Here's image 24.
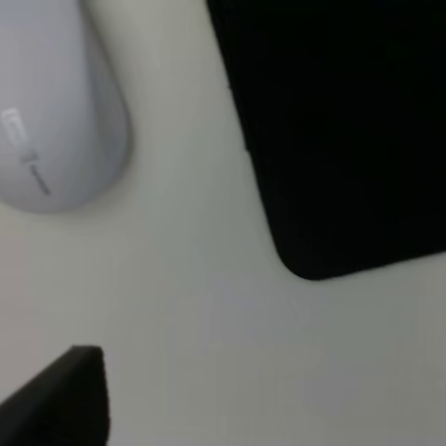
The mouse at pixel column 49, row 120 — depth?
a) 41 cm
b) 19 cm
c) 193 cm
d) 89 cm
b)
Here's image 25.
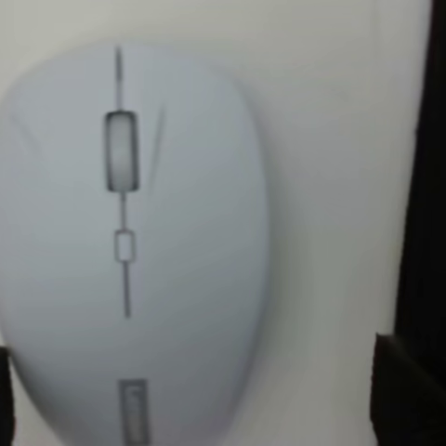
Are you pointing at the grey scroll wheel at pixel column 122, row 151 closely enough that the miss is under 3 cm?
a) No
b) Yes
a)
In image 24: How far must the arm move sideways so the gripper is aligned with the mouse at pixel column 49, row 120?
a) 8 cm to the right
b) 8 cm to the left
b)
